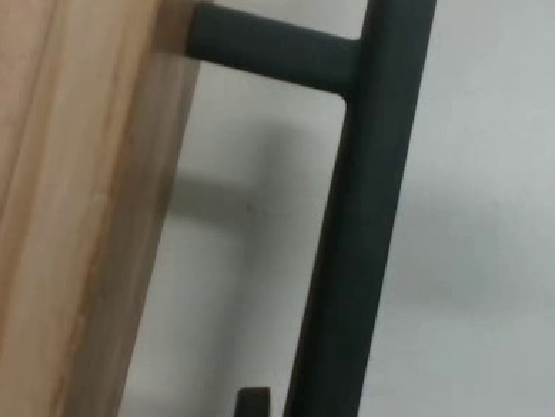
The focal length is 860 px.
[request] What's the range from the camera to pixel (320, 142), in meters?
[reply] 0.275 m
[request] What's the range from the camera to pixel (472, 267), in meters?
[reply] 0.271 m
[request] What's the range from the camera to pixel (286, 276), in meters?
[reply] 0.266 m
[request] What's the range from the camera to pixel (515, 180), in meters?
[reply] 0.277 m
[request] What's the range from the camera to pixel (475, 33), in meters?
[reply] 0.285 m
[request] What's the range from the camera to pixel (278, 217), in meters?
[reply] 0.270 m
